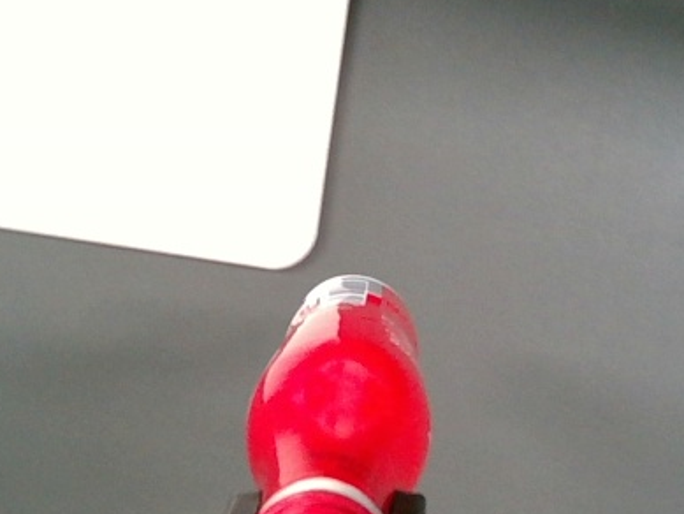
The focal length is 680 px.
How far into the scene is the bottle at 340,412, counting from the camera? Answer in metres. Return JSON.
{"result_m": 0.157}
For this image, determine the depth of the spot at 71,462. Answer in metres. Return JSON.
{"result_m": 0.559}
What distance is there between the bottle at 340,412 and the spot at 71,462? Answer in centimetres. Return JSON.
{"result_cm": 48.0}
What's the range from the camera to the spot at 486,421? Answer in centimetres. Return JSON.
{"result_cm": 53.8}
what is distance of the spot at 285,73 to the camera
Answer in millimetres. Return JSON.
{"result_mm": 527}
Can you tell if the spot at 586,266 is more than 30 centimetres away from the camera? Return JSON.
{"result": true}
